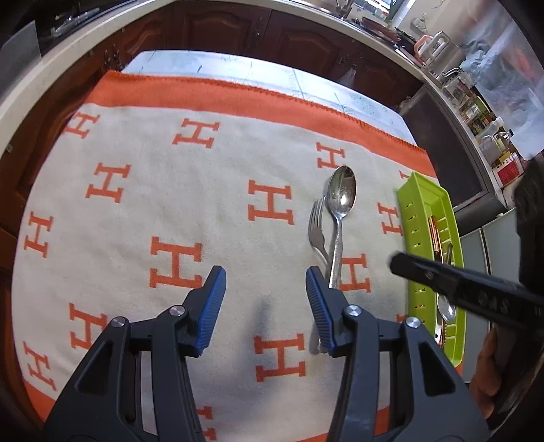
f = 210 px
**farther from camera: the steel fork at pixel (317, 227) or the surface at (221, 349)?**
the steel fork at pixel (317, 227)

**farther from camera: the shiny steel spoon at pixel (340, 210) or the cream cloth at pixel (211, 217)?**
the shiny steel spoon

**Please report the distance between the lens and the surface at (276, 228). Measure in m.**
0.197 m

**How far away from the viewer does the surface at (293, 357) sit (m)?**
0.151 m

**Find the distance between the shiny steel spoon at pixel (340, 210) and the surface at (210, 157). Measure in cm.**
15.0 cm

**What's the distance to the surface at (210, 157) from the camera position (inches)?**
8.2 in

